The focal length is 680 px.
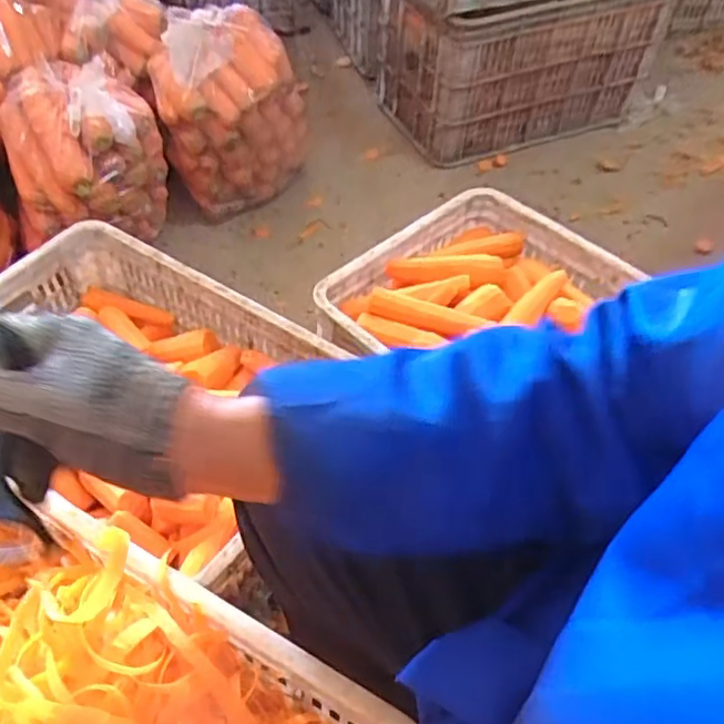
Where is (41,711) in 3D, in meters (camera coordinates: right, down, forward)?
(-0.252, 0.272, 0.469)

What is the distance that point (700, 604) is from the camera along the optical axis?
0.229m

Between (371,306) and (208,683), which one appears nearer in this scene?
(208,683)

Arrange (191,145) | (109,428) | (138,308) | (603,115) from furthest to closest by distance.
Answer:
(603,115) → (191,145) → (138,308) → (109,428)

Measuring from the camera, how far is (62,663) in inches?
19.98

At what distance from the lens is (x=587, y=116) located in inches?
66.22

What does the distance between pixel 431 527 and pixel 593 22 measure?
142.9cm

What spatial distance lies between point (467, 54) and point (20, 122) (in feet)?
2.734

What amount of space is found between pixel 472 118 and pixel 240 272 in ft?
2.021

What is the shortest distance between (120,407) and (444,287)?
2.144 feet

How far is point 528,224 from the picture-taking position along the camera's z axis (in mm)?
1011

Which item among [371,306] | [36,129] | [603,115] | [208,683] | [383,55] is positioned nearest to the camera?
[208,683]

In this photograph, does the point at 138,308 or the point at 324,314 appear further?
the point at 138,308

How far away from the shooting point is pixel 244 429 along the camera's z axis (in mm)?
329

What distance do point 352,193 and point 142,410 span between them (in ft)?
3.986

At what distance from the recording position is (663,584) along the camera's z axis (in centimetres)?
25.1

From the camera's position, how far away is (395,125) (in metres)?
1.738

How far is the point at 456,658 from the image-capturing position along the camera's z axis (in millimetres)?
370

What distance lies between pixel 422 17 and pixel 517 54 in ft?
0.671

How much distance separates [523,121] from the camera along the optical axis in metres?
1.615

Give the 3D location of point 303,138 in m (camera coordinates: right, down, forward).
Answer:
(-0.126, -0.429, 1.444)

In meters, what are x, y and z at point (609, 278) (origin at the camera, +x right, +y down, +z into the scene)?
(0.317, -0.098, 0.953)

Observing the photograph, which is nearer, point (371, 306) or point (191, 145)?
point (371, 306)
